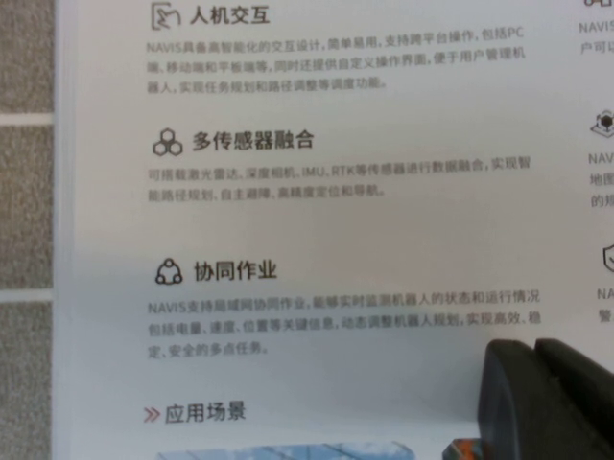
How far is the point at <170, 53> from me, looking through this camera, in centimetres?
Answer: 14.6 centimetres.
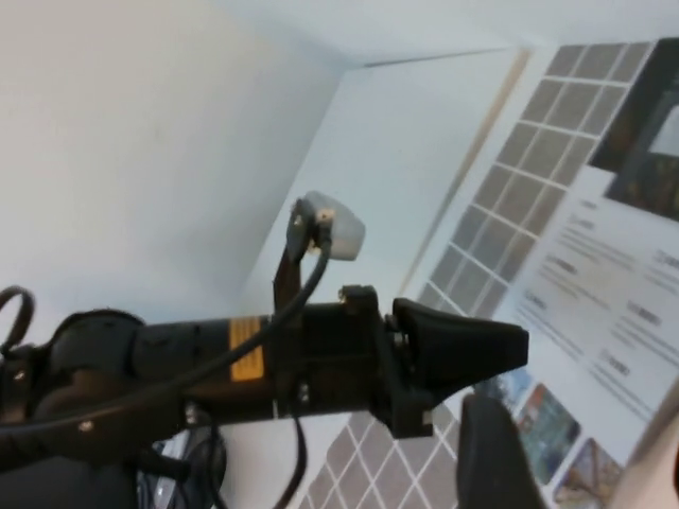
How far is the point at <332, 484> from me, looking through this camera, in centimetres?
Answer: 56.6 centimetres.
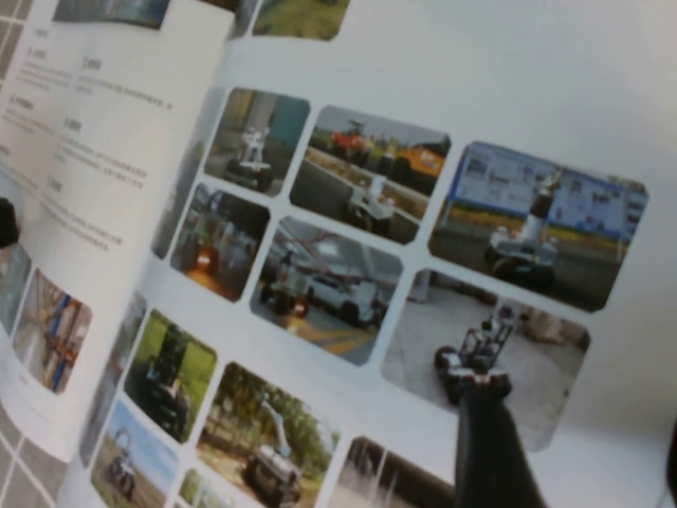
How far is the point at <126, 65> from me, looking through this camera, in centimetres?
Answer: 26.8 centimetres.
